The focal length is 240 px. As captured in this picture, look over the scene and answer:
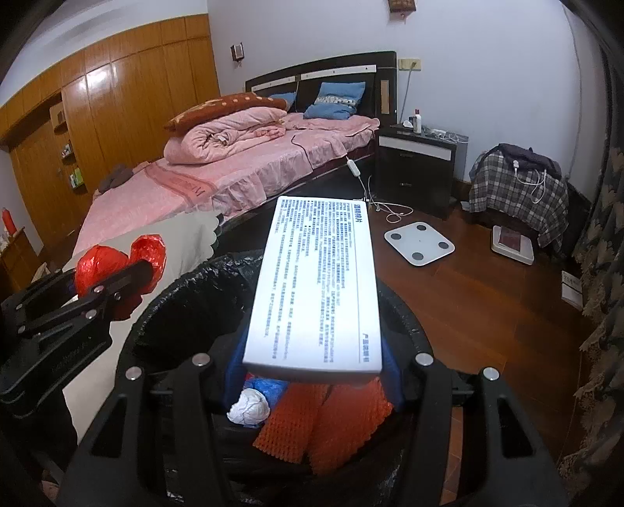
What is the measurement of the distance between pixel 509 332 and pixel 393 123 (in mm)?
1447

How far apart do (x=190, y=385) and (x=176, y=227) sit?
1.676ft

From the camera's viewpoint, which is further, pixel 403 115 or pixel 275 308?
pixel 403 115

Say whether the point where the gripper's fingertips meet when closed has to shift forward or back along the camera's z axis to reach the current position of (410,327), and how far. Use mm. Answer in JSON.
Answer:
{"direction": "forward", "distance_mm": 88}

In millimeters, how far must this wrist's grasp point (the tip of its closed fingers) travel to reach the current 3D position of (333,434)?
183

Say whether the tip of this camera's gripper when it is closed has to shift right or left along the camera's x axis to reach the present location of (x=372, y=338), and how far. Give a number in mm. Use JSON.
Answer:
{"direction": "right", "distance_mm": 23}

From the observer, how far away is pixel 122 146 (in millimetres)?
2144

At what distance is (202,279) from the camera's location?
0.968ft

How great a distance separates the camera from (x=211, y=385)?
0.067 m

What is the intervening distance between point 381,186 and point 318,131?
0.524 meters

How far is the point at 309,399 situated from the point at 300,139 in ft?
4.228

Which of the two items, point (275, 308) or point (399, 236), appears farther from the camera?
point (399, 236)

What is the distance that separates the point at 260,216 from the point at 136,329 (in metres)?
0.880

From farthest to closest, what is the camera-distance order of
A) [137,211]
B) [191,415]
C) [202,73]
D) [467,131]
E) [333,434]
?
1. [202,73]
2. [467,131]
3. [137,211]
4. [333,434]
5. [191,415]

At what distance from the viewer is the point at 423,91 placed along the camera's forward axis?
46.33 inches

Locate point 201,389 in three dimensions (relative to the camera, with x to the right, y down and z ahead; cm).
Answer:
(-3.6, 4.2, 6.2)

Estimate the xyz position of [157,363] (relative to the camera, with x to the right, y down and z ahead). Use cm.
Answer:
(-18.9, 13.1, 22.4)

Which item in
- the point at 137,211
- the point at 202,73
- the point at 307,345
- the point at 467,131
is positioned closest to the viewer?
the point at 307,345

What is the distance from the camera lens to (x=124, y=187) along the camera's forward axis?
1256 mm

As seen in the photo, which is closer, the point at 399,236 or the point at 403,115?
the point at 399,236

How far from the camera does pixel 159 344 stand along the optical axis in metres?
0.236

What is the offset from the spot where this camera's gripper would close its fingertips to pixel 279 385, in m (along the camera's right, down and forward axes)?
(-0.049, 0.151, 0.178)

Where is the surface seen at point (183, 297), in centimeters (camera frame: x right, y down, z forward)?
(-17.1, 5.5, 27.9)

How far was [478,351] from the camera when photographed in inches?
24.78

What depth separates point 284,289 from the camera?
10.4cm

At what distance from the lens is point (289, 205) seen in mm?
138

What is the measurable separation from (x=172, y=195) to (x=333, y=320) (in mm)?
1011
